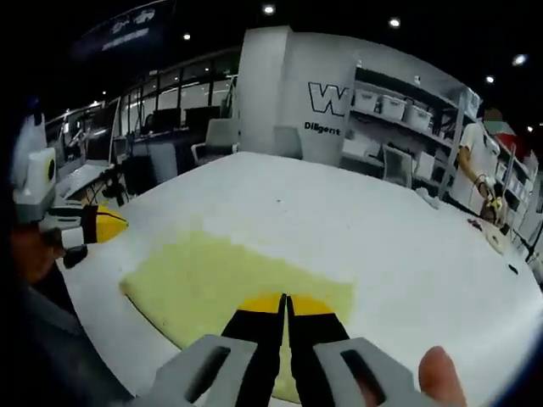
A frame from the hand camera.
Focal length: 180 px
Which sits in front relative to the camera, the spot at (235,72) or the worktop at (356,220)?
the worktop at (356,220)
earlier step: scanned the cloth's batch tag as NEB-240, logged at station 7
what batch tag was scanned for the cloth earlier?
the batch tag scanned was NEB-240.
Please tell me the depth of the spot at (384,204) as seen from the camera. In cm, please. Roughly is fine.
62 cm
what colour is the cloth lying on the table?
pale yellow-green
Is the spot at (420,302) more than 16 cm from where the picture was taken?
yes
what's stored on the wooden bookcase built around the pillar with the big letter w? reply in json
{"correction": "there's no wooden bookcase around that pillar, it's a plain pale pillar with the w logo and lettering on it"}
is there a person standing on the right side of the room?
yes, someone is standing over at the right.
